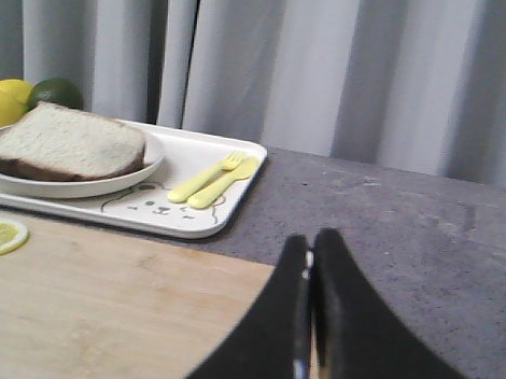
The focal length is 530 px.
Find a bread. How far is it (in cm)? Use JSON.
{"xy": [56, 144], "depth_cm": 54.2}
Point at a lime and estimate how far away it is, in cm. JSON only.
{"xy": [58, 90], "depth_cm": 67.7}
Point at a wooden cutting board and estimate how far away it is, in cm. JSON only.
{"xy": [89, 312], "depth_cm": 35.7}
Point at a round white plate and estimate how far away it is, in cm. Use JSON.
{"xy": [3, 183], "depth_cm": 50.4}
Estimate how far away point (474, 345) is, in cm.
40.5
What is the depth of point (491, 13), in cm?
70.4
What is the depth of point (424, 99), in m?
0.743
